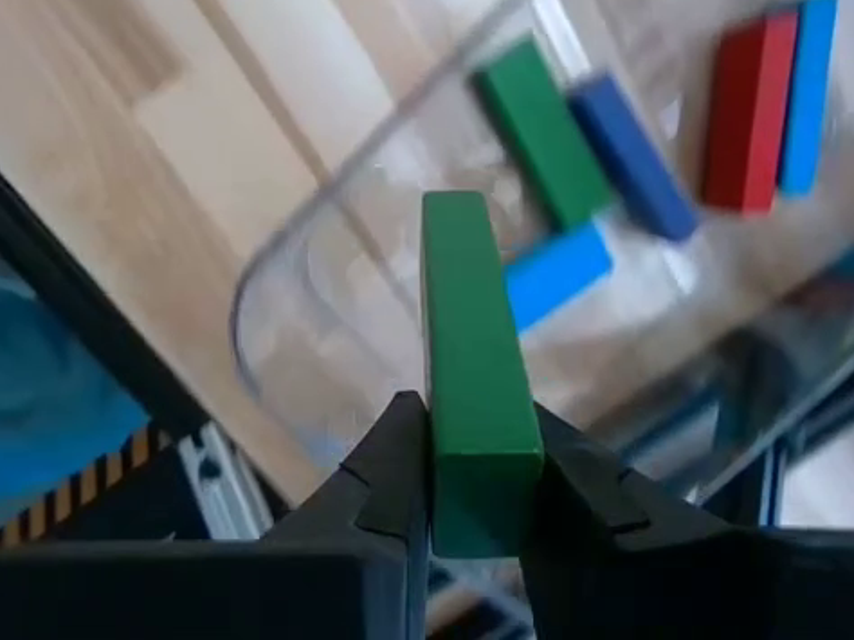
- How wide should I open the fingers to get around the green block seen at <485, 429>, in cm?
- 1.4 centimetres.
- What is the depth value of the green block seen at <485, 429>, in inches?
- 3.1 inches.
